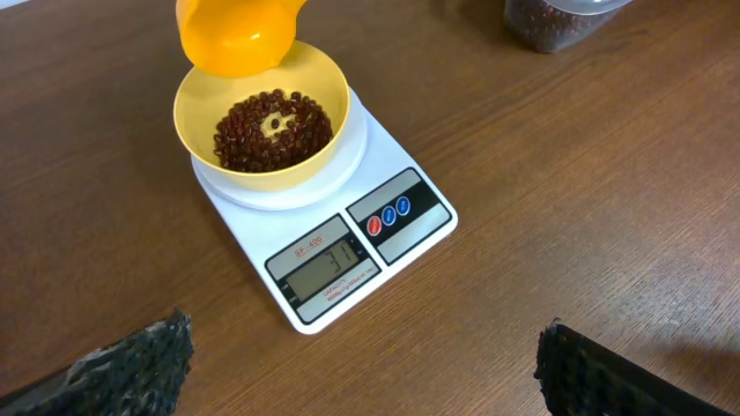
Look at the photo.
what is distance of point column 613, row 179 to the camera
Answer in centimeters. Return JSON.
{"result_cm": 34.6}
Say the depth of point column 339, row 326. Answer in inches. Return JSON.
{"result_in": 11.0}
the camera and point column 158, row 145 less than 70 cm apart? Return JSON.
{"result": true}
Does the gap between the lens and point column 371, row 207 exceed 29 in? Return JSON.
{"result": false}
